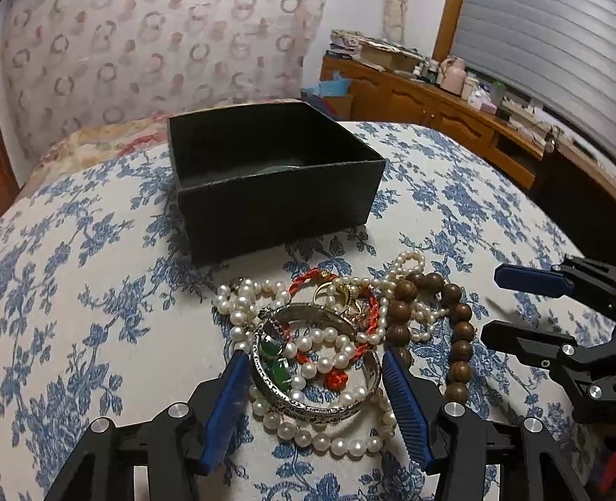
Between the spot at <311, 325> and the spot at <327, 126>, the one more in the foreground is the spot at <311, 325>.
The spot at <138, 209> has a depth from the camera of 20.0 cm.
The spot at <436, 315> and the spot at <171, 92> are 209.9 cm apart.
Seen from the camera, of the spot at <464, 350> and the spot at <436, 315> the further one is the spot at <436, 315>.
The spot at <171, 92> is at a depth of 158.2 cm.
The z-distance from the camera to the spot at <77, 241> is 16.8 cm.
